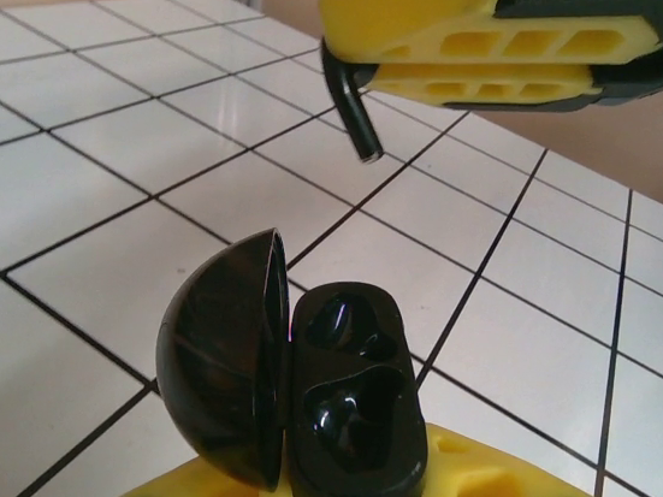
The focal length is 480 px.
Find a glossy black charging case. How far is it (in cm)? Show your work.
Position in the image: (332, 384)
Edges: (181, 287), (423, 474)
Size in pixels = √((423 - 181)² + (474 - 287)²) = 306 px
True size ≈ 4.4 cm
Depth = focal length × true size / size in pixels = 480 × 4.4 / 306 = 6.9 cm
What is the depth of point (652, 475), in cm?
24.5
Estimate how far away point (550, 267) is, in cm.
36.3
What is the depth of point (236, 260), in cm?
7.6
